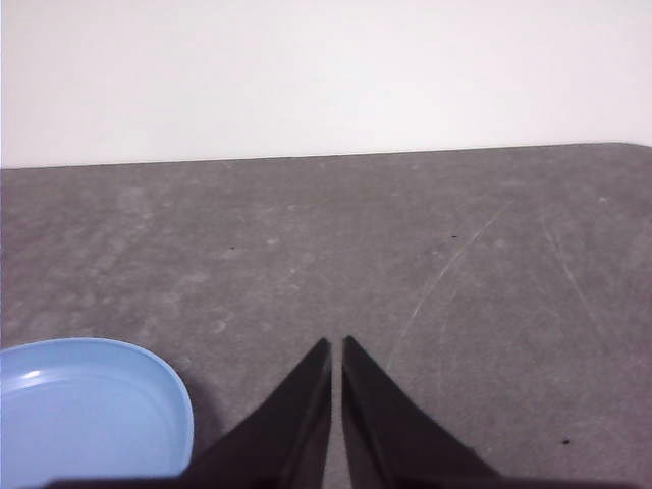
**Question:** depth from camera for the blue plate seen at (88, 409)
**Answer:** Roughly 28.7 cm.

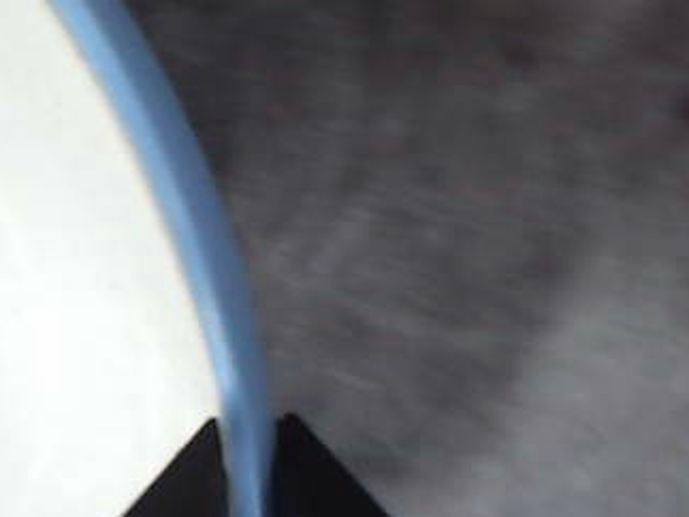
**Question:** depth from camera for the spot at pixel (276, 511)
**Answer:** Roughly 11.0 cm.

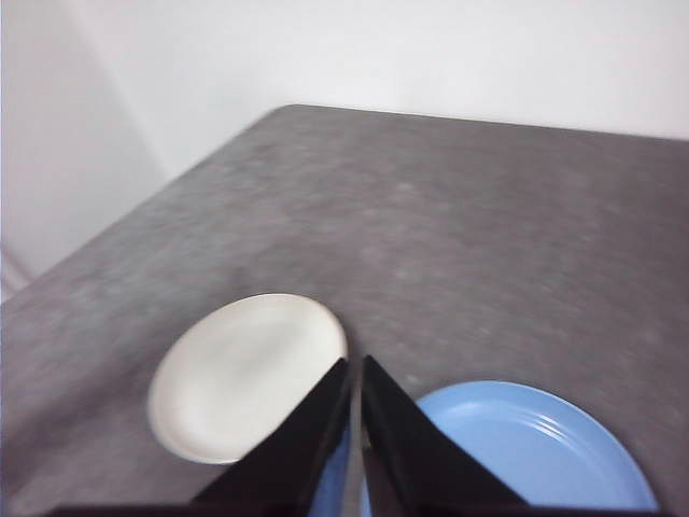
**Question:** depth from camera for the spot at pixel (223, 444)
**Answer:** Roughly 44.8 cm.

